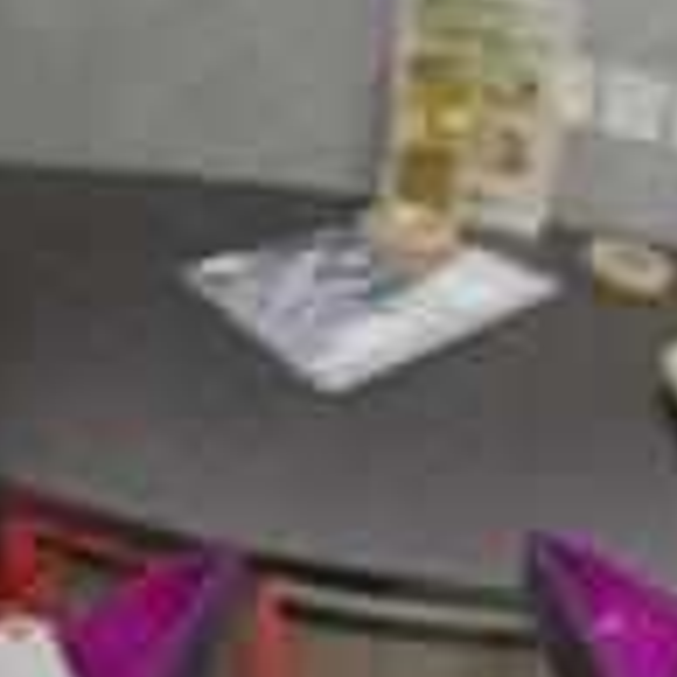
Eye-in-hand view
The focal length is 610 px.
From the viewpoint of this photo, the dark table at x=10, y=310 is 0.51 metres away.
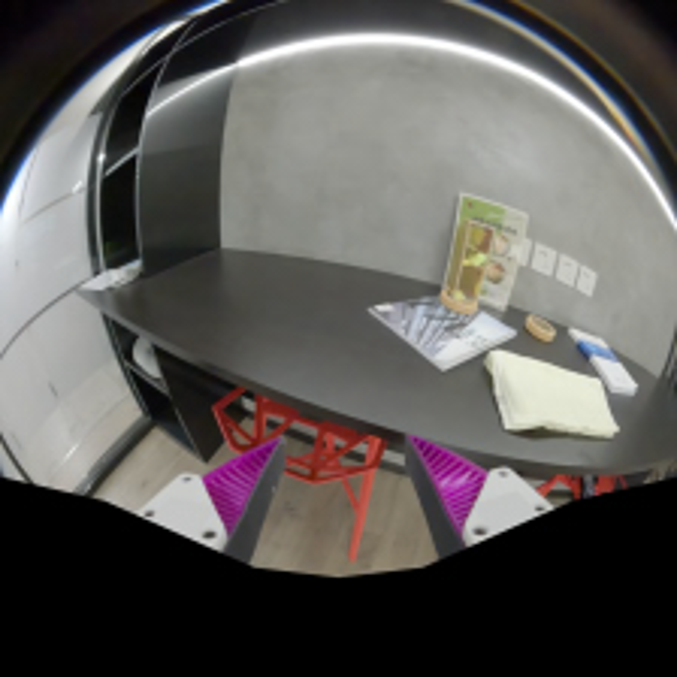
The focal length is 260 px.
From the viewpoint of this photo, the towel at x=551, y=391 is 0.35 metres away.
